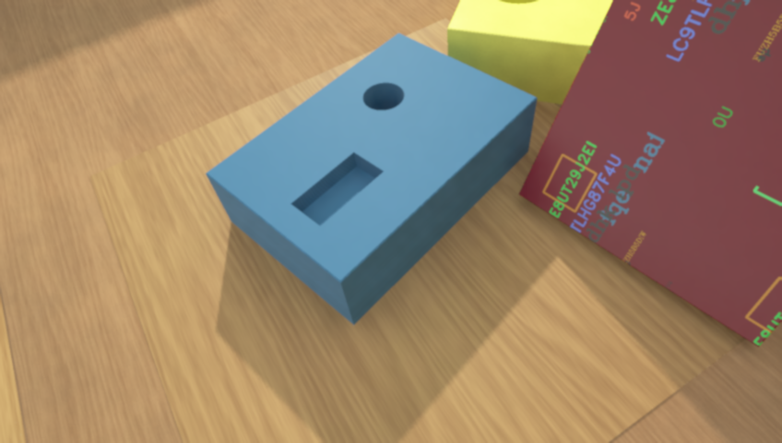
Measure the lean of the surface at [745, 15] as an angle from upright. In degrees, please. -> 31
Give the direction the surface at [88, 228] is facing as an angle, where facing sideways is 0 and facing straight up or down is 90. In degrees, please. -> 90
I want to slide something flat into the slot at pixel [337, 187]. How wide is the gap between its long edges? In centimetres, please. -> 1.9
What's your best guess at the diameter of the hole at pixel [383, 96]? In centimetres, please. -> 2.1
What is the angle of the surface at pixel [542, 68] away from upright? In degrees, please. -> 0
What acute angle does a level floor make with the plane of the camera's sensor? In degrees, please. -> 37
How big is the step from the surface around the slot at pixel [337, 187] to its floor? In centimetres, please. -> 0.9
